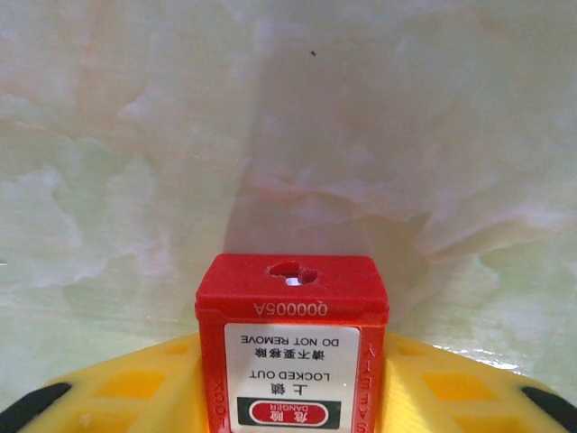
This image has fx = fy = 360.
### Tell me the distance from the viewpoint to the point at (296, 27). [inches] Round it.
Looks like 3 inches.

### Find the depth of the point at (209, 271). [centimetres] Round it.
The point at (209, 271) sits about 8 centimetres away.

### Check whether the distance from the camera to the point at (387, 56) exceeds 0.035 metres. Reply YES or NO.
YES

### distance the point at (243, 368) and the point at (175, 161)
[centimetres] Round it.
They're about 5 centimetres apart.

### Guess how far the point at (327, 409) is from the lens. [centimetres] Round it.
It's roughly 8 centimetres from the lens.

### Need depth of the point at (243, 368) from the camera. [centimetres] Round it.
Close to 7 centimetres.

